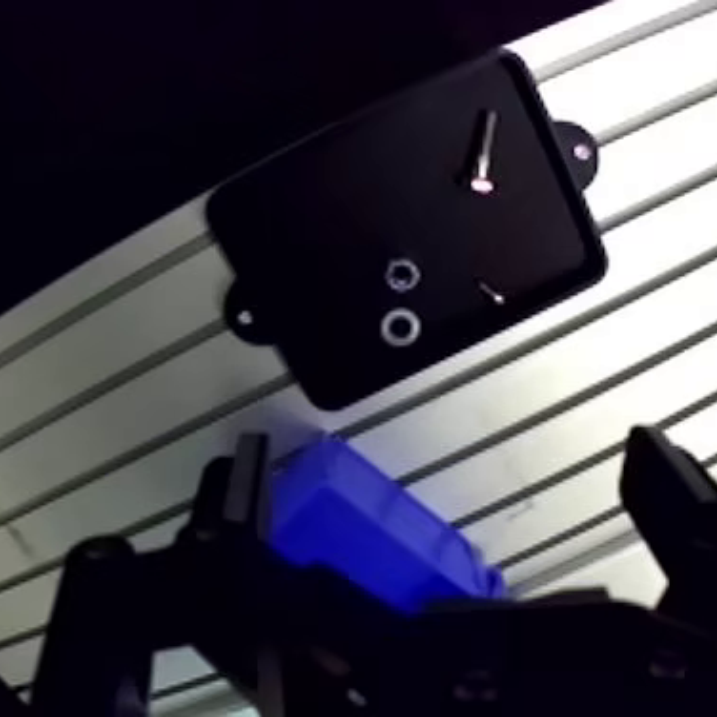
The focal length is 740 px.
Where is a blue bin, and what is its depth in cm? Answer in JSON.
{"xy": [367, 523], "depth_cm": 41.0}
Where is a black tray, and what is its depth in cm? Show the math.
Pixel: (338, 231)
Edges: (349, 116), (465, 348)
Size in the image = √((465 - 349)² + (348 - 116)²) = 259 px
Real size ≈ 15.3 cm
Depth = focal length × real size / size in the image = 740 × 15.3 / 259 = 43.7 cm
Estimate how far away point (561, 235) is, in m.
0.415
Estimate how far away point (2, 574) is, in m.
0.516
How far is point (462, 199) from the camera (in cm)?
40.9
